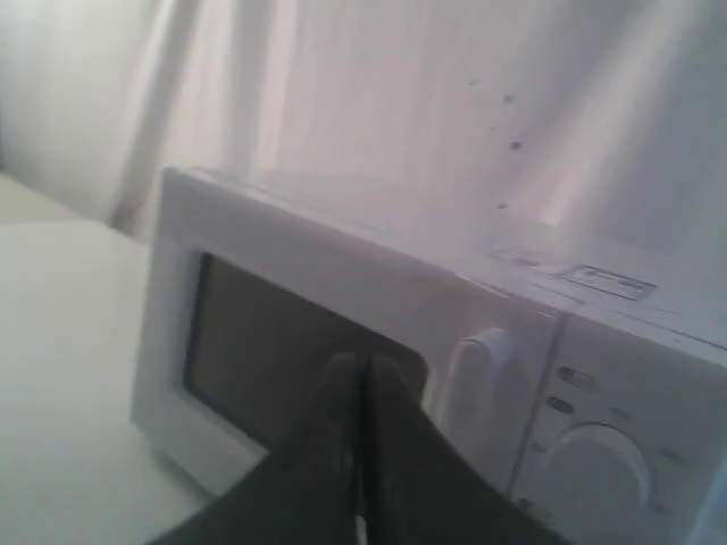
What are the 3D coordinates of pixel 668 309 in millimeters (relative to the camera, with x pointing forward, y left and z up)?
(310, -168, -33)

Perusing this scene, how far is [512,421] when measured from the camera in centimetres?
27.4

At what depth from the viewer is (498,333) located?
27.6cm

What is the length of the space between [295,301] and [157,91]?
919mm

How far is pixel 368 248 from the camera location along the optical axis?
1.066ft

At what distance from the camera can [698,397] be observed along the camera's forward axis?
0.760 feet

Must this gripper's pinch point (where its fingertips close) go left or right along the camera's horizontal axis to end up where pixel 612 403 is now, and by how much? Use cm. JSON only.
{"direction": "right", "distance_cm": 11.1}

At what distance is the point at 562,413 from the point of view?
261 mm

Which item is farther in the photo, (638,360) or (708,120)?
(708,120)

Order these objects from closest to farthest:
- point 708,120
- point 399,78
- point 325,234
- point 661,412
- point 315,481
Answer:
point 315,481 < point 661,412 < point 325,234 < point 708,120 < point 399,78

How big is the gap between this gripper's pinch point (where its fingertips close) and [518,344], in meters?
0.17

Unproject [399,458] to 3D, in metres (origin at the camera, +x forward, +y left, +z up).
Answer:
(0.078, -0.005, -0.029)

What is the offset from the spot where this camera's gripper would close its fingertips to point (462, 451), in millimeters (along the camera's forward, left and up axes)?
(166, -52, -71)

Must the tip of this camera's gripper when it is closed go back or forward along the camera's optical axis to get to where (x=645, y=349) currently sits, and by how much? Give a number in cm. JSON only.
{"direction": "forward", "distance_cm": 12.2}

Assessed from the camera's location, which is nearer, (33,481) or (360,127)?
(33,481)

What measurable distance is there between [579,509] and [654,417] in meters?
0.06

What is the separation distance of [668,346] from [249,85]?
869 mm

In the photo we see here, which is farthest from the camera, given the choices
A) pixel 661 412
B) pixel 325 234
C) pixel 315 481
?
pixel 325 234

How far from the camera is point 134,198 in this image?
4.100 ft

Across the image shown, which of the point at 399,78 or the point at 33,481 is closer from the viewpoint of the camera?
the point at 33,481

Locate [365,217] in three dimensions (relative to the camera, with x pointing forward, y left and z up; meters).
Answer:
(0.407, -0.002, 0.023)

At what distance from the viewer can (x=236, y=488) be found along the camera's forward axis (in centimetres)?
7.0

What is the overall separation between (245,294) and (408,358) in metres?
0.15

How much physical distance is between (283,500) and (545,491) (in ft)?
0.78

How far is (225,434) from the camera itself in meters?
0.44

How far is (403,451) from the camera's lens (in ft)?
0.26

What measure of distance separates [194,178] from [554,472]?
1.035 feet
